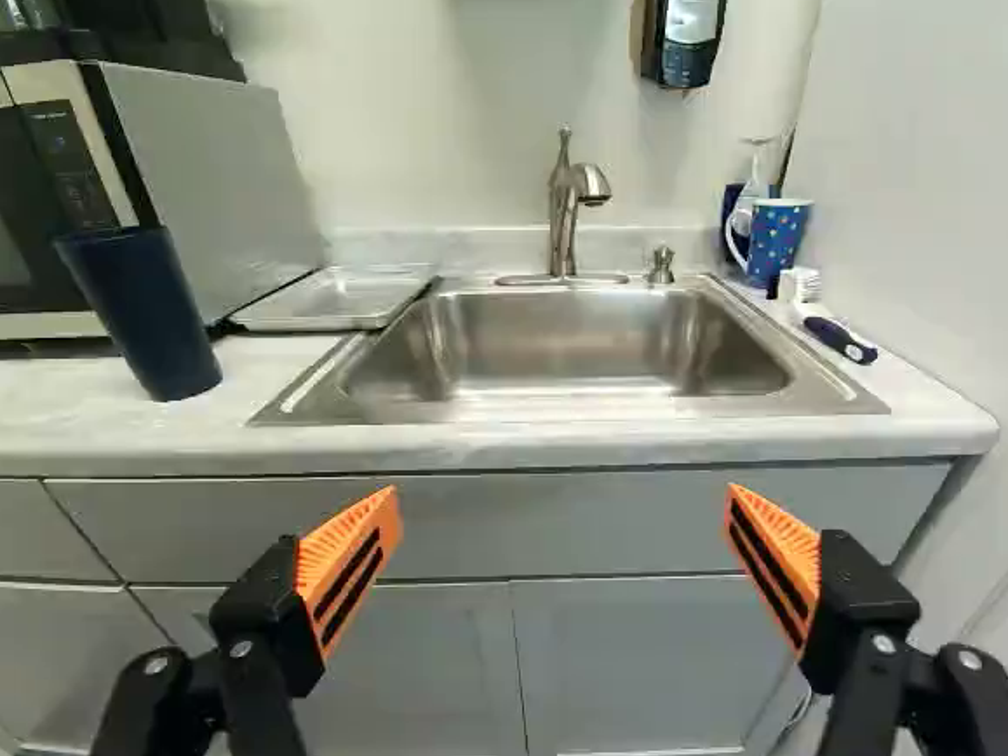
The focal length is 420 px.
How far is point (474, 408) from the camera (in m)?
0.43
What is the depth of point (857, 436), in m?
0.40
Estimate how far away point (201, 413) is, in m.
0.43
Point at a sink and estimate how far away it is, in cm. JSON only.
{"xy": [383, 363], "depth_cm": 58.7}
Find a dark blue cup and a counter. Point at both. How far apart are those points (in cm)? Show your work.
Dark blue cup: at (143, 312), depth: about 40.1 cm
Counter: at (114, 425), depth: about 41.6 cm
Difference across the image: about 12.2 cm
Depth difference = 41.6 - 40.1 = 1.5 cm
Distance = sqrt(difference across the image^2 + depth difference^2) = sqrt(12.2^2 + 1.5^2) = 12.3 cm
